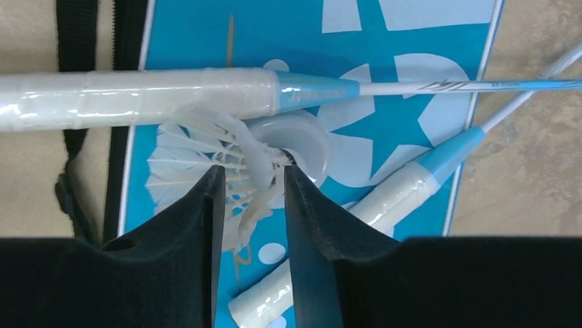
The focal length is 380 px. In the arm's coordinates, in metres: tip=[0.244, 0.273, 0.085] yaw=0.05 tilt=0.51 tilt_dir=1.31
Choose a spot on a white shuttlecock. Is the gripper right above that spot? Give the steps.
White shuttlecock: at (207, 139)
Where the gripper would land: (244, 141)
Offset right in the picture ≈ -0.017 m
Offset up in the picture ≈ 0.000 m
Picture right, in the arm's axes = (cos(yaw), sin(yaw)) = (cos(0.05), sin(0.05)) = (0.999, 0.050)
Picture up, in the arm's axes = (-sin(yaw), cos(yaw)) = (-0.050, 0.999)
Move = offset right × picture right + offset up × picture up = -0.017 × (0.999, 0.050) + 0.000 × (-0.050, 0.999) = (-0.017, -0.001) m
Target = tip + move = (0.244, 0.273) + (-0.017, -0.001) = (0.227, 0.272) m
Distance to move = √((-0.017)² + (-0.001)²) = 0.017 m
Lined up (within 0.02 m)? 0.017 < 0.02, so yes
